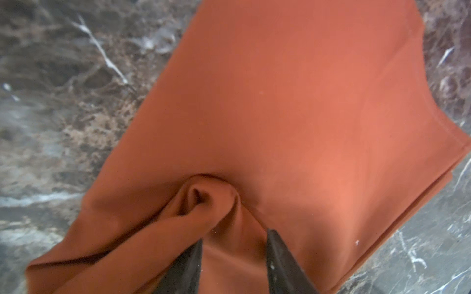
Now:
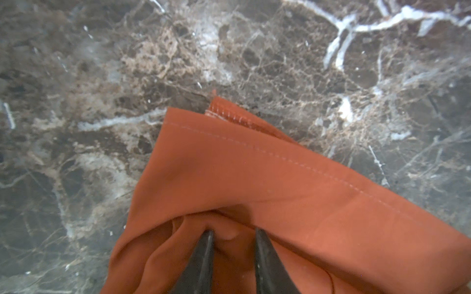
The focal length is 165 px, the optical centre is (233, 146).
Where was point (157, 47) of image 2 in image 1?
[114, 121]
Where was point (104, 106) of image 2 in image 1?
[37, 181]
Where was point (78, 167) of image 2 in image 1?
[1, 243]
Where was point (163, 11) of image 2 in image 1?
[125, 81]
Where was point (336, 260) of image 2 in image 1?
out of view
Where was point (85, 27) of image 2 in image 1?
[5, 85]
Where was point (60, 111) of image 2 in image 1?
out of view
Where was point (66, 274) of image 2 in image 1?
out of view
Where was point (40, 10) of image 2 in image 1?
out of view
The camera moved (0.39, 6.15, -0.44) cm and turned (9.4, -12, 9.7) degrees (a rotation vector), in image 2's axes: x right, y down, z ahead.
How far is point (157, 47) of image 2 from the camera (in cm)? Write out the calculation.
Match in image 1: (114, 121)
Lens distortion: small, but non-square pixels can throw off triangulation
Depth ~ 9.0 cm
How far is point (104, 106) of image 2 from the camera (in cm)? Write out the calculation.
Match in image 1: (37, 181)
Lens distortion: small
Without the rotation = (37, 181) rotated by (-9.4, 12, -9.7) degrees = (105, 227)
Parallax in y = 227 - 106 = 121 px
Pixels from centre = 227 - 146 = 81 px
Depth = (focal length * move down - pixels from centre * move ahead) / parallax = (165 * 6.15 - 81 * (-0.44)) / 121 = (1014.75 - (-35.64)) / 121 = 1050.39 / 121 = 8.7 cm
